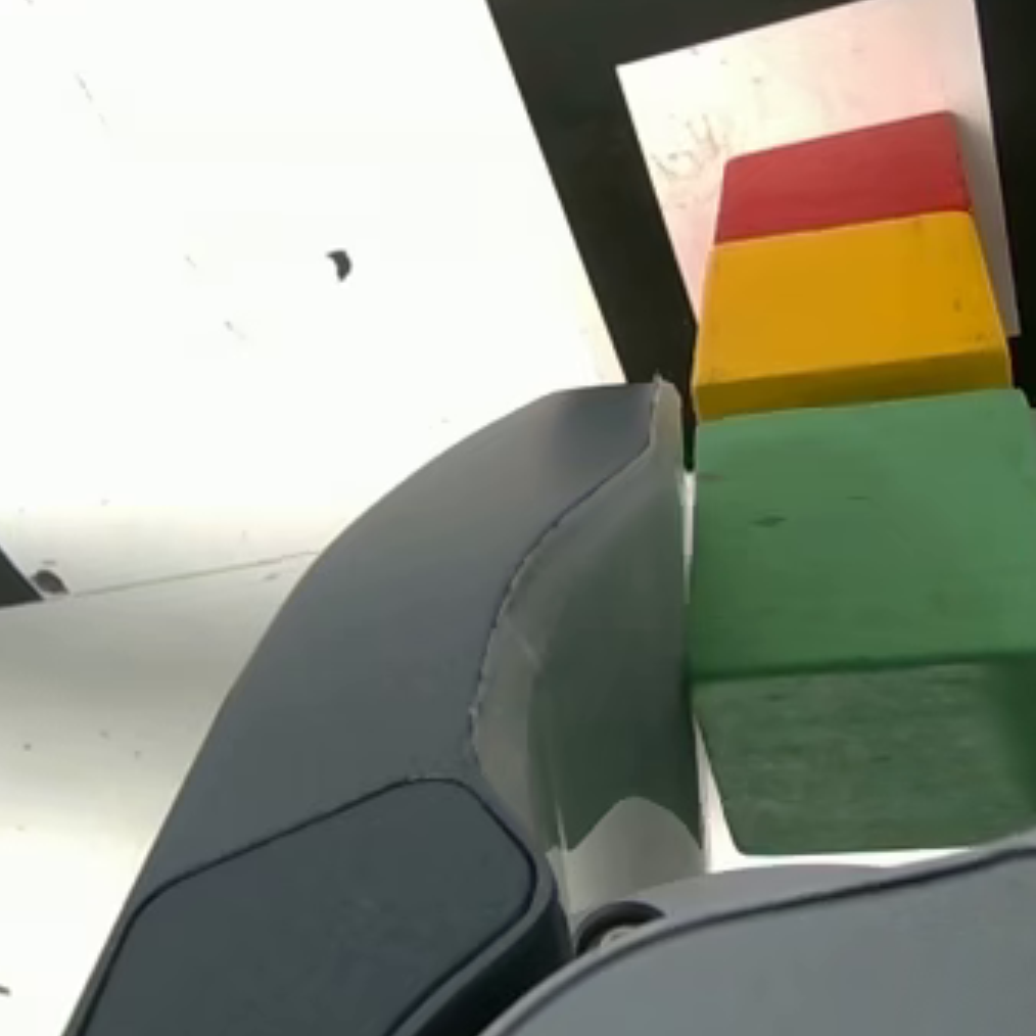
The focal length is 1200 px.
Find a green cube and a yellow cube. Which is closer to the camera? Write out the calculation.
Green cube: pixel (881, 599), depth ≈ 11.9 cm
Yellow cube: pixel (853, 314), depth ≈ 16.0 cm
Comparison: 11.9 < 16.0
Closer: green cube
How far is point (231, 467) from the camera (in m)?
0.275
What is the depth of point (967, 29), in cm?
20.0
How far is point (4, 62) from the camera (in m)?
0.220
